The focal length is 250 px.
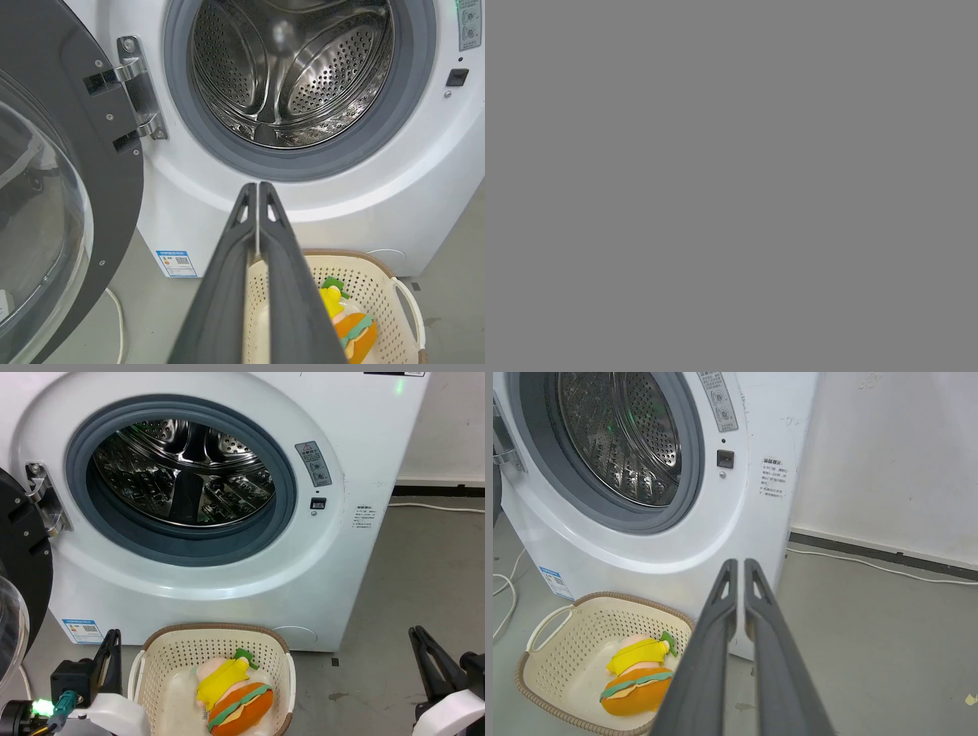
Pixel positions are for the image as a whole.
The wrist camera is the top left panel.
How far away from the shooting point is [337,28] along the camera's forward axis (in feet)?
1.855

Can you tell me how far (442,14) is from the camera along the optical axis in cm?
24.9

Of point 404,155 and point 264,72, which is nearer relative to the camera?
point 404,155

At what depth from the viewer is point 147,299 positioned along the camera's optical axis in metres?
0.627

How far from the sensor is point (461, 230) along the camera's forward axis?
654 mm

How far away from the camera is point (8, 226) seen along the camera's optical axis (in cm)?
27.9

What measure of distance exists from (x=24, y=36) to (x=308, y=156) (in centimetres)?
38.7

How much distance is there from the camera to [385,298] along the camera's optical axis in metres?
0.453

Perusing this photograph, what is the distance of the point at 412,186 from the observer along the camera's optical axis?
1.243 ft

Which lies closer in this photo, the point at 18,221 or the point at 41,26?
the point at 41,26

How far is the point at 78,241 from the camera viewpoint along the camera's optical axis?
26.3 cm

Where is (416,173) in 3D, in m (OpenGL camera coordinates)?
(0.276, 0.014, -0.369)

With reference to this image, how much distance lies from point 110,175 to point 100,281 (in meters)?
0.156

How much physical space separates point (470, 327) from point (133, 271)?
81.3 centimetres

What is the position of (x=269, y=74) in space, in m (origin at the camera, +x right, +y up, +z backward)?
(0.070, 0.295, -0.659)

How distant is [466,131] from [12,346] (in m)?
0.599

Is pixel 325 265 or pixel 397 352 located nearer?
pixel 397 352
